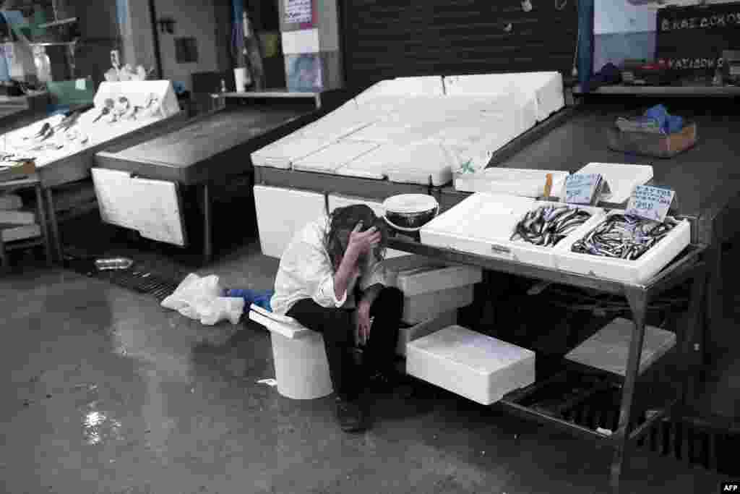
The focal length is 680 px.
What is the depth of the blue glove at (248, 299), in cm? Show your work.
Endpoints: (225, 295), (270, 301)
Physical span ≈ 26.5 cm
Apparent span = √((270 − 225)² + (301 − 295)²) = 45 px
Distance = focal length × physical span / apparent span = 680 × 26.5 / 45 = 400.4 cm
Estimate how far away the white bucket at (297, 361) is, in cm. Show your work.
Endpoints: (307, 330), (307, 399)
Physical span ≈ 29.9 cm
Apparent span = 399 − 330 = 69 px
Distance = focal length × physical span / apparent span = 680 × 29.9 / 69 = 294.7 cm
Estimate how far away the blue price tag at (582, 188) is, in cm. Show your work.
Endpoints: (563, 188), (598, 188)
Physical span ≈ 12.9 cm
Apparent span = 598 − 563 = 35 px
Distance = focal length × physical span / apparent span = 680 × 12.9 / 35 = 250.6 cm
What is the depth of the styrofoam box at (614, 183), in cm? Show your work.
Endpoints: (575, 172), (653, 175)
Physical span ≈ 30.7 cm
Apparent span = √((653 − 575)² + (175 − 172)²) = 78 px
Distance = focal length × physical span / apparent span = 680 × 30.7 / 78 = 267.6 cm
